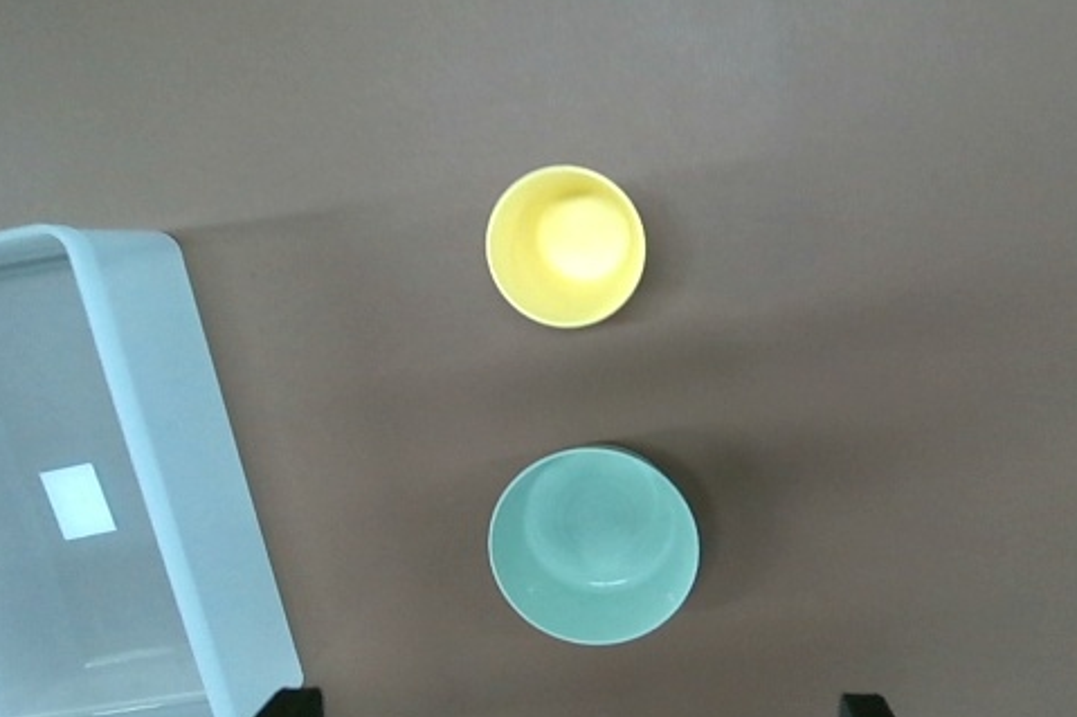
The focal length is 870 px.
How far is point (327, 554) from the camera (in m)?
0.549
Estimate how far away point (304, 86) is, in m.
0.485
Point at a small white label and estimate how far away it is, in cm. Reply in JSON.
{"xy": [77, 497], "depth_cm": 54.3}
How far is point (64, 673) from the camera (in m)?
0.572
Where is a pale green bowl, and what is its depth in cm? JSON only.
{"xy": [592, 527], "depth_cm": 53.7}
